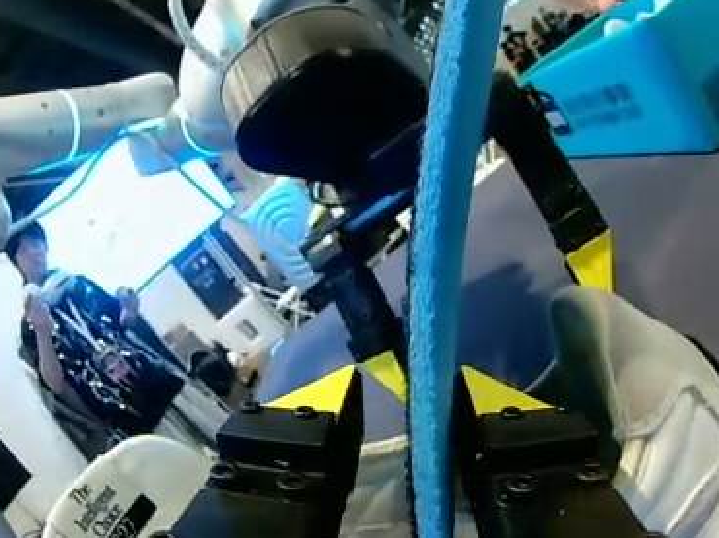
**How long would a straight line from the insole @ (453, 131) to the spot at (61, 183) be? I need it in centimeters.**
213.4 cm

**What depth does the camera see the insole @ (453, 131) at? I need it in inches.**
2.4 in

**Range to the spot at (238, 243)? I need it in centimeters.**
438.4 cm

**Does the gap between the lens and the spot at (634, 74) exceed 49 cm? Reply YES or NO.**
NO

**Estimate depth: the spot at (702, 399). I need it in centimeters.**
7.4 cm

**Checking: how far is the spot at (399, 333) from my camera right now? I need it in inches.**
7.4 in

